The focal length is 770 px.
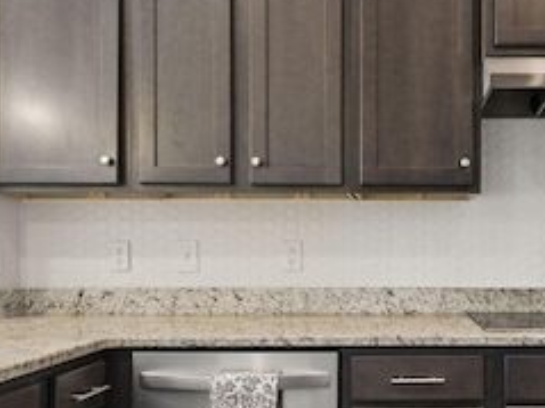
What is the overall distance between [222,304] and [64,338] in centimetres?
82

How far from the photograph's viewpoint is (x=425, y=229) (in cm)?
313

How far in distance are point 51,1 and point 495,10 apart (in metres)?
1.60

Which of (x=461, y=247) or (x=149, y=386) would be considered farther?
(x=461, y=247)

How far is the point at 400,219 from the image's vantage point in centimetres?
315

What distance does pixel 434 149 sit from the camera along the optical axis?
278 cm

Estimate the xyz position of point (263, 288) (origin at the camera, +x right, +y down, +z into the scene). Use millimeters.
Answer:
(-27, 349, 3205)

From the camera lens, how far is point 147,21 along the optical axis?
9.79ft

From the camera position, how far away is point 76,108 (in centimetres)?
301

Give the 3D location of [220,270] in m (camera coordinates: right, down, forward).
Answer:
(-0.20, 0.28, 3.25)

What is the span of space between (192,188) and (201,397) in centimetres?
80

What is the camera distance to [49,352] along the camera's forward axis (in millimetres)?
2199

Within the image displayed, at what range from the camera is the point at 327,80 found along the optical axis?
2860 mm

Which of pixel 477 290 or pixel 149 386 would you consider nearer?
pixel 149 386

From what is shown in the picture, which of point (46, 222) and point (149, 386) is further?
point (46, 222)

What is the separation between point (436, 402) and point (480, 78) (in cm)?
118

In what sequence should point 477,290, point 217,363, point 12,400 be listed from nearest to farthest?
point 12,400 → point 217,363 → point 477,290

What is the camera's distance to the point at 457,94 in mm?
2768

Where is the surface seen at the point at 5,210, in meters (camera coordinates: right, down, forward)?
(-1.02, 0.04, 3.30)

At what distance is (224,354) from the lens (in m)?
2.53

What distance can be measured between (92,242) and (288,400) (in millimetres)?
1260

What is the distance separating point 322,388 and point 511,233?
113 centimetres

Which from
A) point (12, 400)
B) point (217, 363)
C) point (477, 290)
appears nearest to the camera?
point (12, 400)
